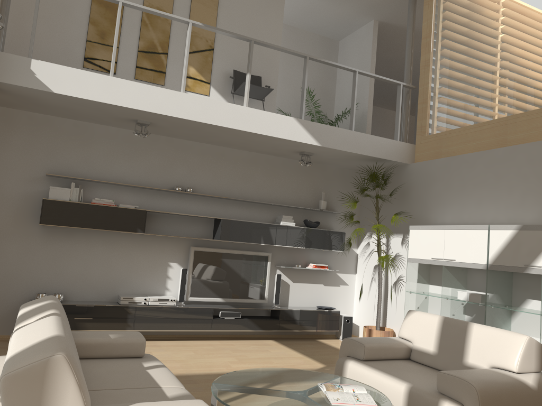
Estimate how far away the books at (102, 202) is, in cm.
583.1
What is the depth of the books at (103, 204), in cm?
583.6
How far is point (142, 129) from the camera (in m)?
5.611
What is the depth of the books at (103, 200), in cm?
584.8
